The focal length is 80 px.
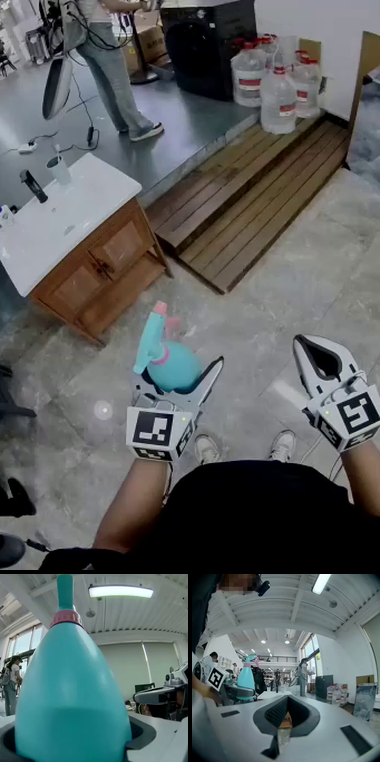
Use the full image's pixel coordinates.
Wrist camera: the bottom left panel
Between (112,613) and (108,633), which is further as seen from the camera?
(108,633)

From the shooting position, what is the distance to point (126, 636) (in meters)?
2.68

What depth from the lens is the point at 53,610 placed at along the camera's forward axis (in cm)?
152.7

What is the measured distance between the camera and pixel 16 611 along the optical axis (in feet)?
8.85

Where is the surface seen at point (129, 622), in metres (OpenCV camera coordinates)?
(1.142, -1.418, 2.283)

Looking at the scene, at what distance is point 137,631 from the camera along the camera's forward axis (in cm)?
267.9

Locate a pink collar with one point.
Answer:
(65, 618)

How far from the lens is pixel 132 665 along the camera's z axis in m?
2.78

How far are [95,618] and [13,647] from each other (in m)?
5.16

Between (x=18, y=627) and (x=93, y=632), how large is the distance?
4.81 metres

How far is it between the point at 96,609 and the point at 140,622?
59.05 inches

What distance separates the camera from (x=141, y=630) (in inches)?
105.50

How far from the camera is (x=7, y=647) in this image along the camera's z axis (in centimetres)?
334.5

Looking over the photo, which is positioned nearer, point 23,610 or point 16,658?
point 16,658

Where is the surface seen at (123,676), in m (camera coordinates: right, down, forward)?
(1.032, 0.276, 2.721)

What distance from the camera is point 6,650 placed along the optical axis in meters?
3.26

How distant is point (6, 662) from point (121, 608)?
6367 millimetres

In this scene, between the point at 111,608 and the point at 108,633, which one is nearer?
the point at 111,608
